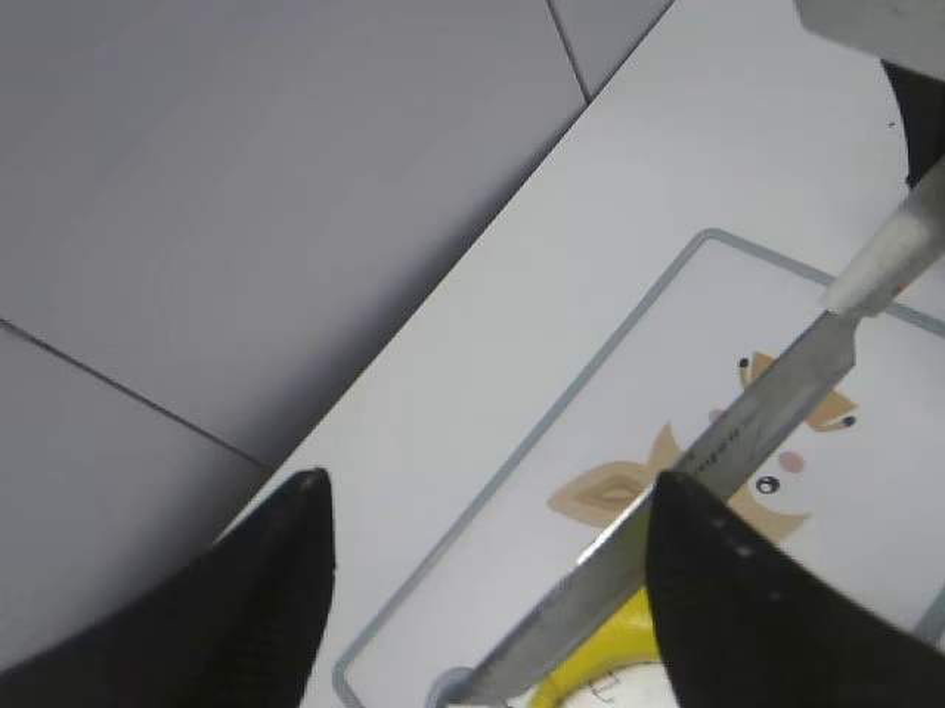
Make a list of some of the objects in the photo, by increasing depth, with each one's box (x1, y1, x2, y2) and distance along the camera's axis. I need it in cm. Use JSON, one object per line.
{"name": "yellow banana", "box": [530, 589, 660, 708], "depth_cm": 36.2}
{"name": "white cutting board", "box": [337, 232, 945, 708], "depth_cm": 37.7}

